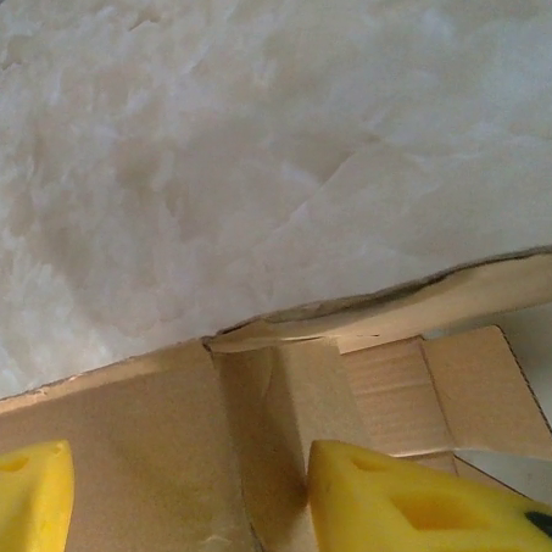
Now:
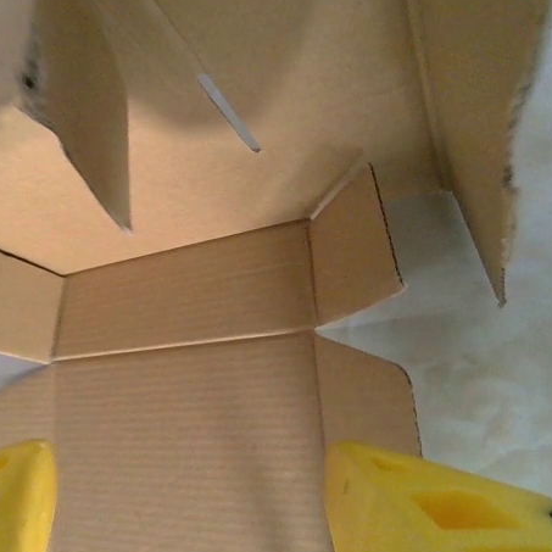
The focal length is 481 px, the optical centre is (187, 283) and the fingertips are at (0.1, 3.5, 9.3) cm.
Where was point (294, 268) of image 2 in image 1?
[422, 389]
